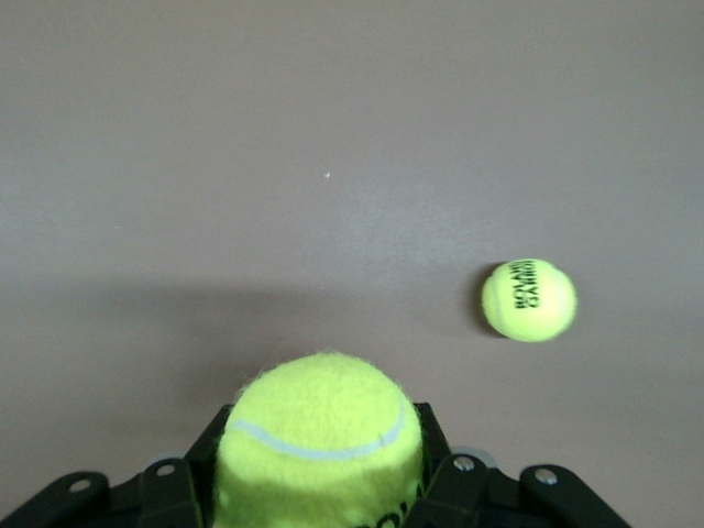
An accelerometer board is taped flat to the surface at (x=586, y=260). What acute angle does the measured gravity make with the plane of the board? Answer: 90 degrees.
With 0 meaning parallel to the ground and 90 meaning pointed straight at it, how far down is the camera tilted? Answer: 88 degrees.
